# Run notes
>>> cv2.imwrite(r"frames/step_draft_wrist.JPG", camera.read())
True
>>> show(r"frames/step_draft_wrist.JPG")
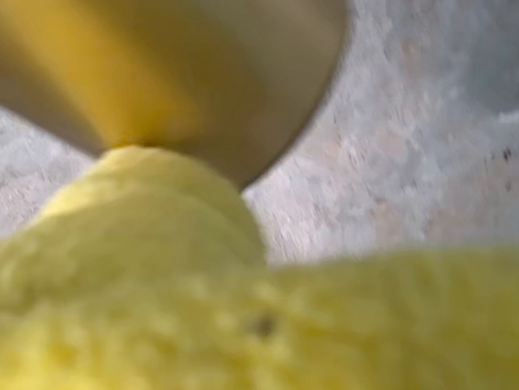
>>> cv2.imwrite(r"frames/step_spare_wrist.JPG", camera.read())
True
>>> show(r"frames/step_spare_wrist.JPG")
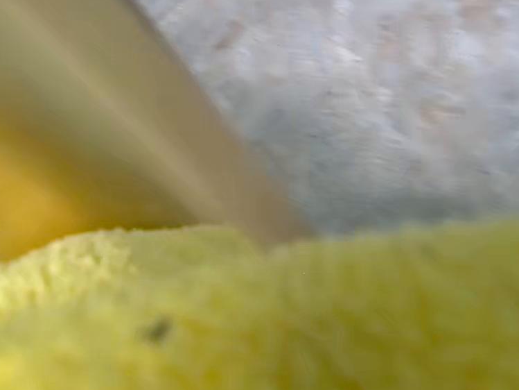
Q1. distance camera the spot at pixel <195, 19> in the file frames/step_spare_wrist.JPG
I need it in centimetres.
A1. approximately 25.3 cm

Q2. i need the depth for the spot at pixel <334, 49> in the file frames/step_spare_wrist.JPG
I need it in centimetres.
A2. approximately 21.4 cm

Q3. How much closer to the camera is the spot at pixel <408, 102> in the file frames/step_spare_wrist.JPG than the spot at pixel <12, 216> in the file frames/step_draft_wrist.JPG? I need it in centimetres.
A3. 18.2 cm

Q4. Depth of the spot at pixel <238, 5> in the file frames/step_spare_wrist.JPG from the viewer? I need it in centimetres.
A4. approximately 24.7 cm

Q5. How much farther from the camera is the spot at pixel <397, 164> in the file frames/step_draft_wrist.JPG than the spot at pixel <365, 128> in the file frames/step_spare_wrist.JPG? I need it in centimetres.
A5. 7.6 cm

